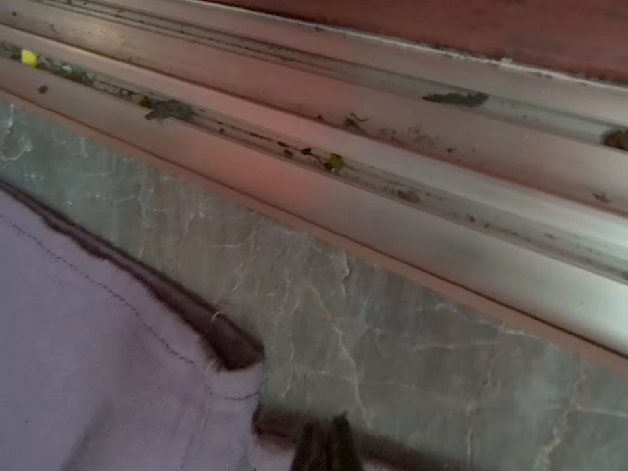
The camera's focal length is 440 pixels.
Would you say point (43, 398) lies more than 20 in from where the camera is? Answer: No
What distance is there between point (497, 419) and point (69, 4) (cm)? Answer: They're about 31.3 cm apart.
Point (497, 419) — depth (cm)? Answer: 14.1 cm or so.
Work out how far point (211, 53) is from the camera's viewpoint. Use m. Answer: Its depth is about 0.226 m.
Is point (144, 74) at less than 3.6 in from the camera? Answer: No
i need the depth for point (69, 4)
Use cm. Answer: About 27.3 cm.
